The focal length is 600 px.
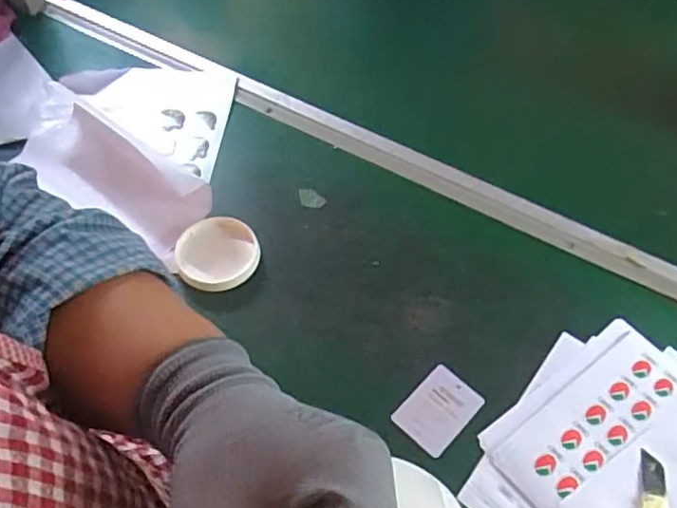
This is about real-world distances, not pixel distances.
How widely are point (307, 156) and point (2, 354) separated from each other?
0.45 meters

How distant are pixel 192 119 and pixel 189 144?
0.04 meters

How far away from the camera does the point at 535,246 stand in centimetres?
59.5

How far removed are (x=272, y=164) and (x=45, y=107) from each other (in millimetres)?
274

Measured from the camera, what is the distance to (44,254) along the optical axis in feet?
0.96

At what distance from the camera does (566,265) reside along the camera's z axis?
58.3 centimetres

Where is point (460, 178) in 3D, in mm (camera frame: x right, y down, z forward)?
(127, -78, 627)

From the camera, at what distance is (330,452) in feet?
0.68

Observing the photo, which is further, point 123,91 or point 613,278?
point 123,91

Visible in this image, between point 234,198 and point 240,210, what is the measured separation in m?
0.02

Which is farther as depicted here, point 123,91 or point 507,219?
point 123,91

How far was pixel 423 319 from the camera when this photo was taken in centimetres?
56.1

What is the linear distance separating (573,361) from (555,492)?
0.12m

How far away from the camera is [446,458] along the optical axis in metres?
0.50

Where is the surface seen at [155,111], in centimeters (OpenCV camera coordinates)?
(-21.0, -16.3, 68.6)

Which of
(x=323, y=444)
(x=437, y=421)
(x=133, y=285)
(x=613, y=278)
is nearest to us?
(x=323, y=444)

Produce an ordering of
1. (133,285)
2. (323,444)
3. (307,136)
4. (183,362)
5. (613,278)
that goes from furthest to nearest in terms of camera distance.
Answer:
(307,136) → (613,278) → (133,285) → (183,362) → (323,444)

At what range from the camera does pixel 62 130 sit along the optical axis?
2.161ft

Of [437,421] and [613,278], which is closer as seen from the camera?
[437,421]

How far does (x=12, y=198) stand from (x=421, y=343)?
1.176 feet

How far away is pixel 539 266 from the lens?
584 mm

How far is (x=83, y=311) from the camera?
277 mm

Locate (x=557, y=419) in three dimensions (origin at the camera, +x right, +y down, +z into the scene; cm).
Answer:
(18.3, 13.8, 50.5)
